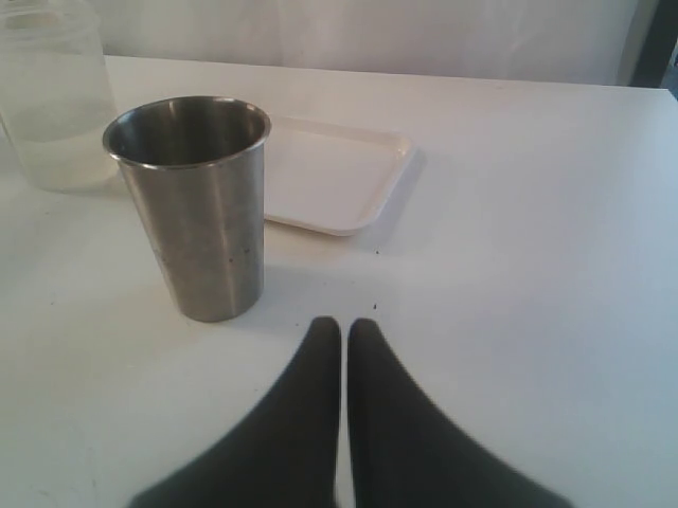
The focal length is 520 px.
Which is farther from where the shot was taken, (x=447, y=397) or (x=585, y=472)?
(x=447, y=397)

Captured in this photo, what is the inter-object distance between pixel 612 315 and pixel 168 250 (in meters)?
0.278

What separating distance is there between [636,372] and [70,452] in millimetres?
309

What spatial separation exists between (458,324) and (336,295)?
0.082 meters

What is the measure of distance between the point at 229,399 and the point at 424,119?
1.328 ft

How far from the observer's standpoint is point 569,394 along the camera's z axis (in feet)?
0.953

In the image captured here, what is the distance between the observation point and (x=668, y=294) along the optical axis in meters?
0.354

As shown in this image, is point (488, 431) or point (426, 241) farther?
point (426, 241)

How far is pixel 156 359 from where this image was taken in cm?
31.3

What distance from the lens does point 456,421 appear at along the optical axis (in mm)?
276

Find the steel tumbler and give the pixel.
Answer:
(195, 206)

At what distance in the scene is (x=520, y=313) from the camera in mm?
341

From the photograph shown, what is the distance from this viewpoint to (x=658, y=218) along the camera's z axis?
42.6 cm

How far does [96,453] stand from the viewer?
0.869 feet

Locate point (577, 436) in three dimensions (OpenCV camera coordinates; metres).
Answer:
(0.123, 0.105, 0.270)

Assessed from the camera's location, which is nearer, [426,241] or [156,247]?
[156,247]

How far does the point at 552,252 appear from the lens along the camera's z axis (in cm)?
39.2

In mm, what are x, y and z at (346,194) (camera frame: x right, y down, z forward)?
(8, -33, 459)

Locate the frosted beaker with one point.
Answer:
[53,105]
